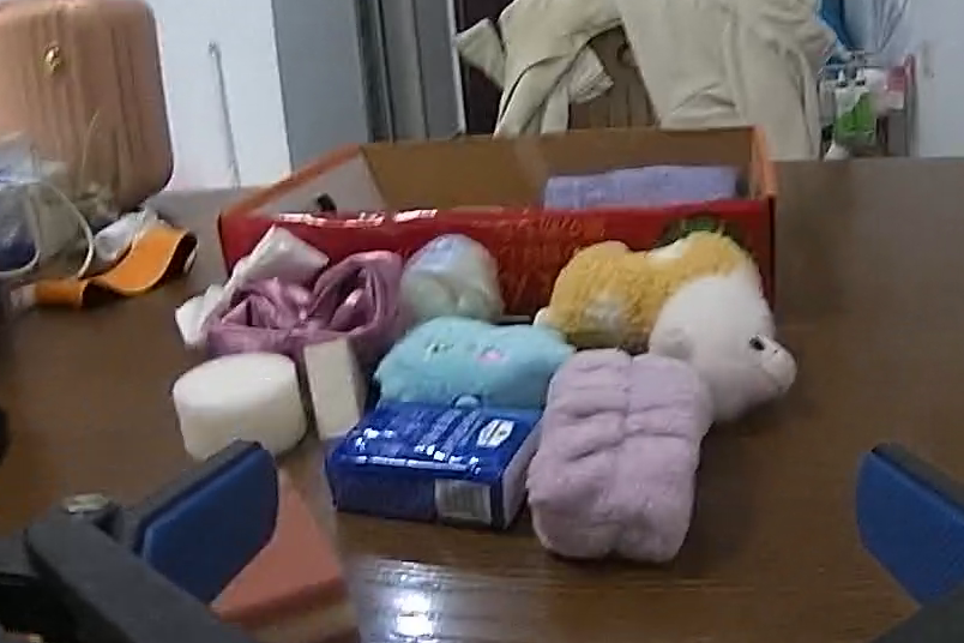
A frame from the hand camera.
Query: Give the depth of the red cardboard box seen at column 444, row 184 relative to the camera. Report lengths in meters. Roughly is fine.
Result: 0.70
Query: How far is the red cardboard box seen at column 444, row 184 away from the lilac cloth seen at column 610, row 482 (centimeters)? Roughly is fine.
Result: 46
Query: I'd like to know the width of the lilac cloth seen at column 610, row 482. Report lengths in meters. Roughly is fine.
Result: 0.05
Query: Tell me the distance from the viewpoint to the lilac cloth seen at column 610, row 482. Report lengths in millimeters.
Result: 276
